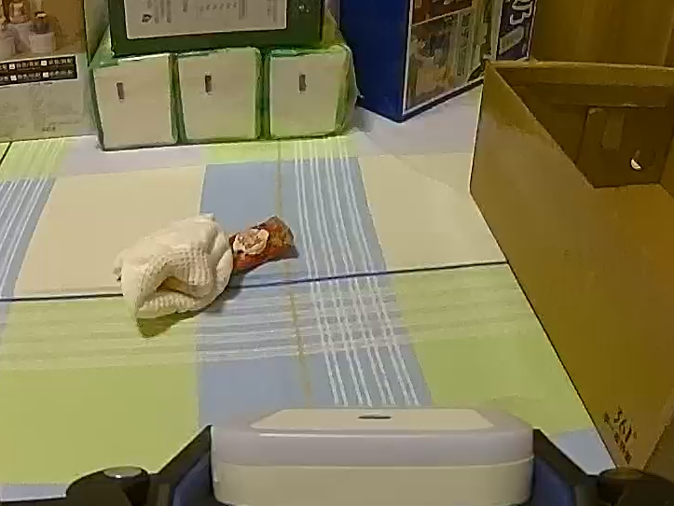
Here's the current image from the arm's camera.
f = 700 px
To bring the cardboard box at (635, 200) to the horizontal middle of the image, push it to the left.
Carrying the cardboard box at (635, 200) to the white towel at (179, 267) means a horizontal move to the left in the frame.
